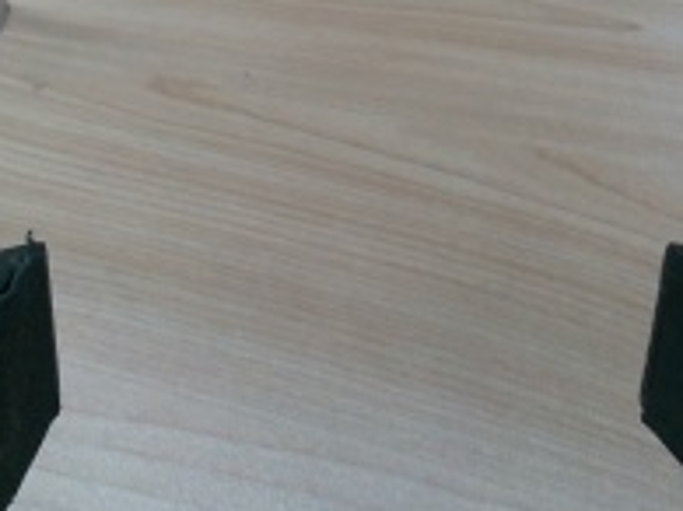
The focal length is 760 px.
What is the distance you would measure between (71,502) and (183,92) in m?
0.12

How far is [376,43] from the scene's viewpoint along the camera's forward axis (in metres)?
0.24

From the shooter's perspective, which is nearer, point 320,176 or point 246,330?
point 246,330

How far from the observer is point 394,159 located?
218mm

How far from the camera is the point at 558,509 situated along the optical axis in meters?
0.17

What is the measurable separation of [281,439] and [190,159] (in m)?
0.09

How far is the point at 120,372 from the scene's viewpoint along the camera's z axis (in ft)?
0.60

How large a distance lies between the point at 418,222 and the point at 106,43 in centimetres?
11.8

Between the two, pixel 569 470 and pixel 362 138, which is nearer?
pixel 569 470

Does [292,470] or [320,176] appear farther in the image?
[320,176]

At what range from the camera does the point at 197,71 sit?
23.4cm

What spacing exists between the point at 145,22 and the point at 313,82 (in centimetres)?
6.2

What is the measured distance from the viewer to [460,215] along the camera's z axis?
0.21 meters

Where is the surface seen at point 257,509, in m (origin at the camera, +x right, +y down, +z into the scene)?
(-0.019, 0.056, 0.169)

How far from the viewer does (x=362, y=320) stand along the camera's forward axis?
7.58 inches

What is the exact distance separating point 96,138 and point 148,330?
66 millimetres

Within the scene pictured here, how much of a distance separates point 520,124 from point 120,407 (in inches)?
5.36

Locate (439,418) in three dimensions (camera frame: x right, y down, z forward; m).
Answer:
(0.022, 0.038, 0.181)

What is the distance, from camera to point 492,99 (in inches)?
9.03

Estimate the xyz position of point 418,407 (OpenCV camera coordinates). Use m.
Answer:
(0.018, 0.036, 0.182)

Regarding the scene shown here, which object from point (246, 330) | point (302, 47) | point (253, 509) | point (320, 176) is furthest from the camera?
point (302, 47)

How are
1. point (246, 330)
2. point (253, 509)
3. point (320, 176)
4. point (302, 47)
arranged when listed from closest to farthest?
point (253, 509) < point (246, 330) < point (320, 176) < point (302, 47)

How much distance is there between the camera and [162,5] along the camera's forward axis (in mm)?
249
